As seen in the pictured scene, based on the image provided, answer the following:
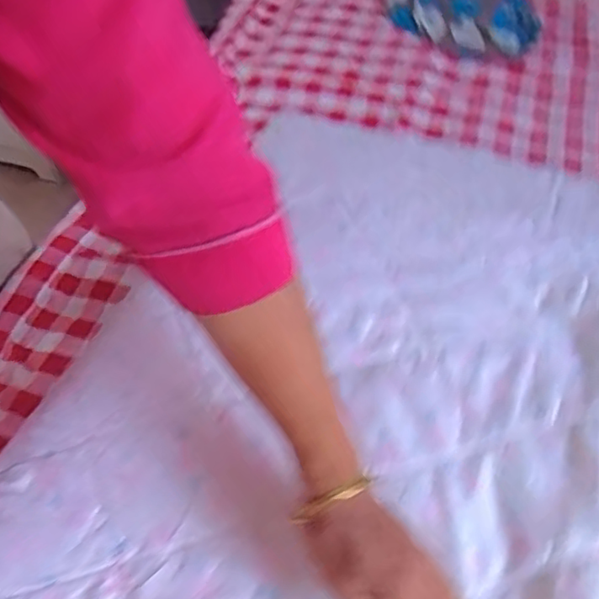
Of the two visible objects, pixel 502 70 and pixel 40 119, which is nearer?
pixel 40 119

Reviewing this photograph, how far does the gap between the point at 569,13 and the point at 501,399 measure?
874 mm

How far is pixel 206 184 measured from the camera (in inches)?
12.75

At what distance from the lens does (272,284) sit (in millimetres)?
381

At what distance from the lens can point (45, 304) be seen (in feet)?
2.25

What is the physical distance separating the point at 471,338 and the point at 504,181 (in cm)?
21.4

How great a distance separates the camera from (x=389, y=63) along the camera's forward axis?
0.99m

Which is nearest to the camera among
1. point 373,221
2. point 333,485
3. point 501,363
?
point 333,485

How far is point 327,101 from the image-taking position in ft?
3.02

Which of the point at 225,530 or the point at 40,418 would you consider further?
the point at 40,418

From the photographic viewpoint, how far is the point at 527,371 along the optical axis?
1.809 ft

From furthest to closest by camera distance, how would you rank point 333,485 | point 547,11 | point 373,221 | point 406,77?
1. point 547,11
2. point 406,77
3. point 373,221
4. point 333,485

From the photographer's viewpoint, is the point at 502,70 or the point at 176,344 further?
the point at 502,70

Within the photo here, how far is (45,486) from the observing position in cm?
45.7

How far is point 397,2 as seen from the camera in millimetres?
1084

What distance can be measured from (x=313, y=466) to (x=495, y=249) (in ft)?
1.15

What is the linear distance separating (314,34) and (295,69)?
118 millimetres

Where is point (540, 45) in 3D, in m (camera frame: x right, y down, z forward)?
(0.394, -0.413, 1.046)

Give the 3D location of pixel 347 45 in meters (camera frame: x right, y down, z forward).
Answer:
(0.078, -0.408, 1.037)

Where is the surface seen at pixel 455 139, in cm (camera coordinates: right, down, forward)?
(21.3, -21.7, 86.4)

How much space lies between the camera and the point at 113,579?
416 millimetres

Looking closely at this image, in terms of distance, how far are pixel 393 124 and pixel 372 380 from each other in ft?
1.56

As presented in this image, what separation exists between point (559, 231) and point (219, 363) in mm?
382
